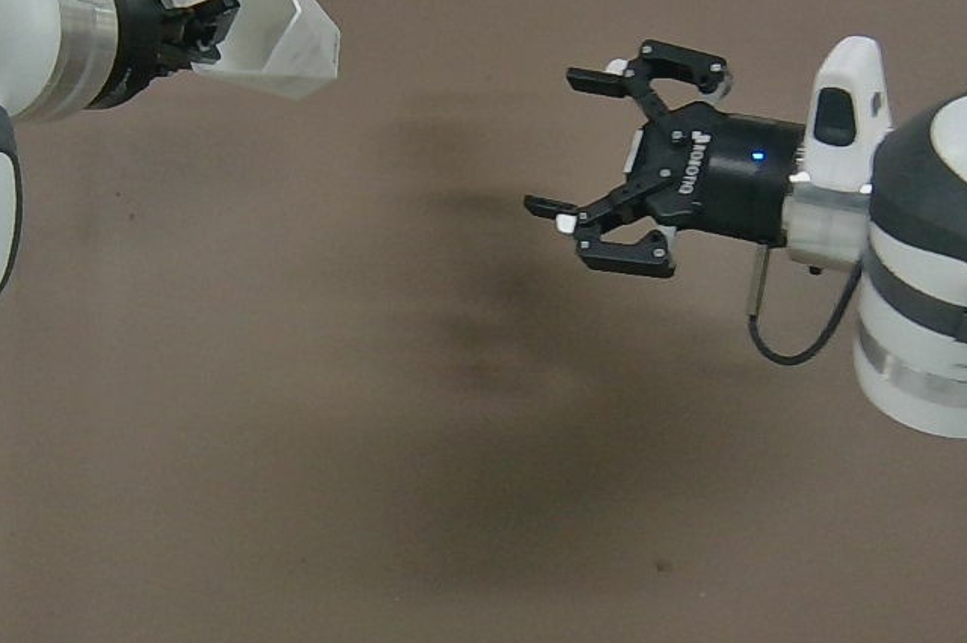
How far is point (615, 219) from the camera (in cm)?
66.3
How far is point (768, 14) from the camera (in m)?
0.876
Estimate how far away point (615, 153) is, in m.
0.869
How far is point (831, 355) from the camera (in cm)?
85.1
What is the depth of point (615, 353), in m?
0.849
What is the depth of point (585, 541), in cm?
84.0
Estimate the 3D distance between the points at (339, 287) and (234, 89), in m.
0.192
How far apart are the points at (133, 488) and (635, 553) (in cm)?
41.4
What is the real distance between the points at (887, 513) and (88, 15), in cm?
70.1
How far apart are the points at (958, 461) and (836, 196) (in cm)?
37.9
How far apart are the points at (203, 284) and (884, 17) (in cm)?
62.0
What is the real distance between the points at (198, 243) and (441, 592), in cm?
35.1
